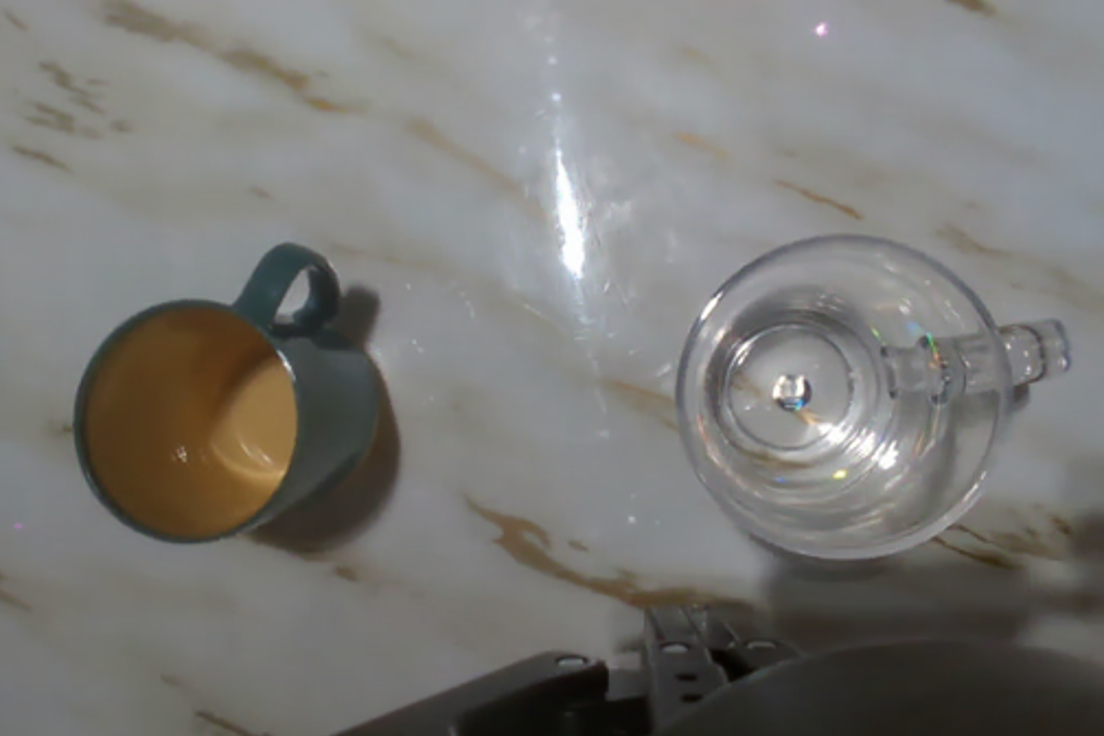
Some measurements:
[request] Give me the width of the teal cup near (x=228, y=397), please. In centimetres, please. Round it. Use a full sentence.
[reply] The teal cup near (x=228, y=397) measures 8 centimetres across.
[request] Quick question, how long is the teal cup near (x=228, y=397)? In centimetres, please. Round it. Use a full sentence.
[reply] At its longest, the teal cup near (x=228, y=397) measures roughly 12 centimetres.
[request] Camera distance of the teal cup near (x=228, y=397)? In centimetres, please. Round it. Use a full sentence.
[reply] In camera coordinates, the teal cup near (x=228, y=397) has a depth of 44 centimetres.
